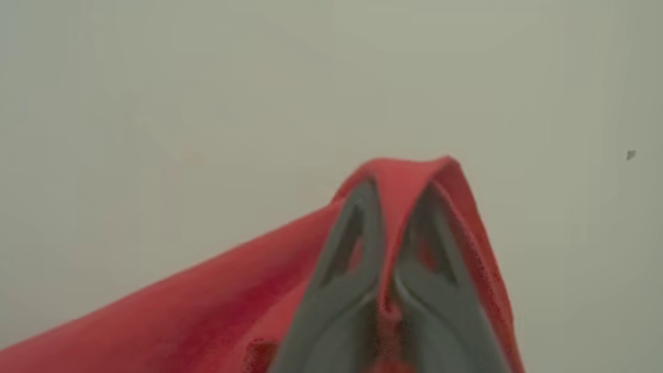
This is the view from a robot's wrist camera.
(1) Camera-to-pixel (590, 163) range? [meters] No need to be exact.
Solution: 0.35 m
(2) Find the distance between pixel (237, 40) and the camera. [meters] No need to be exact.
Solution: 0.35 m
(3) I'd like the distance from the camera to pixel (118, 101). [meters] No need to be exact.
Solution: 0.36 m
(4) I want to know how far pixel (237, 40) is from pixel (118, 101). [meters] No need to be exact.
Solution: 0.08 m
